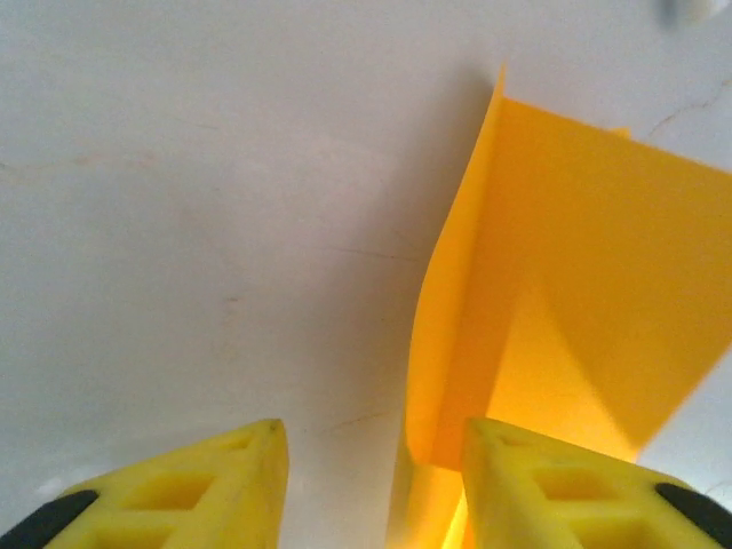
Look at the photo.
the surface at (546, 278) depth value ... 136 mm
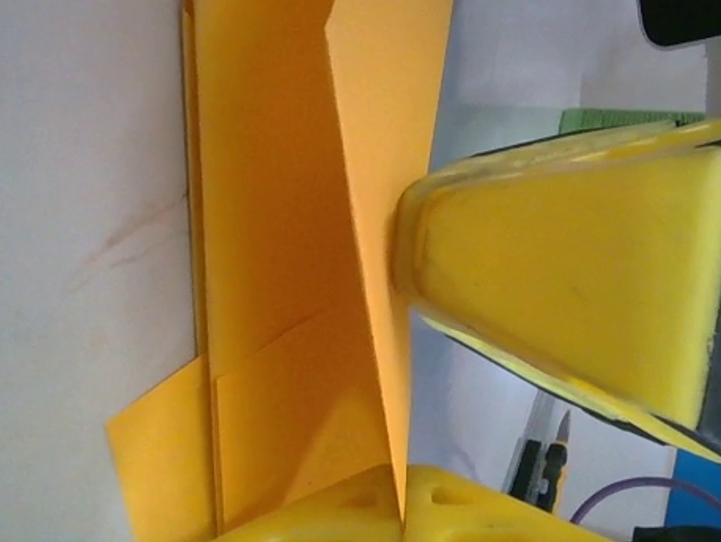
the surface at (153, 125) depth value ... 65 mm
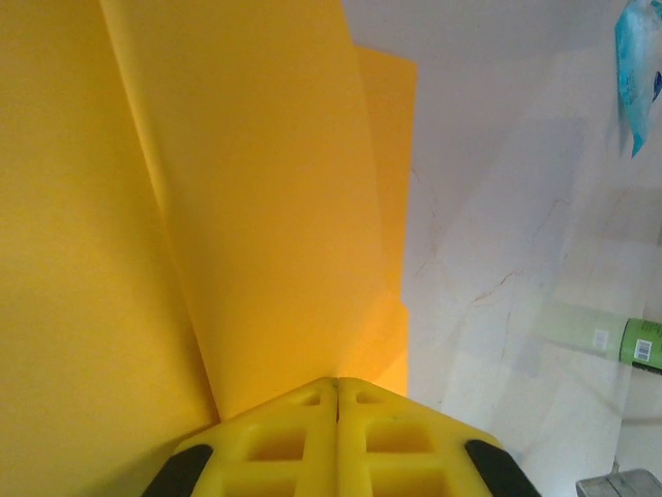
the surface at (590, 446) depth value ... 367 mm
